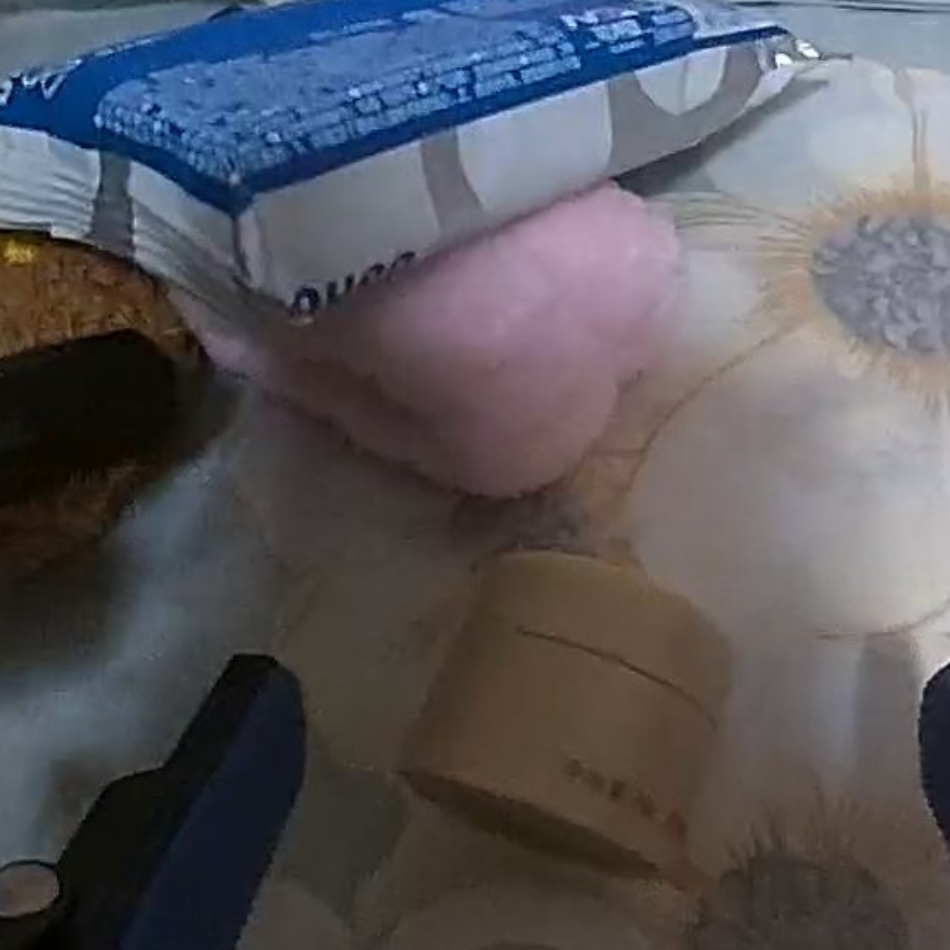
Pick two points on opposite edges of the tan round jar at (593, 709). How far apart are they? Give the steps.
Physical size ≈ 3.0 cm
Opposite edges: (440, 661), (716, 748)
Size in pixels = √((716 − 440)² + (748 − 661)²) = 289 px
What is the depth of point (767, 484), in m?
0.143
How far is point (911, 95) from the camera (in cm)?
18.2
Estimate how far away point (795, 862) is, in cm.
11.4
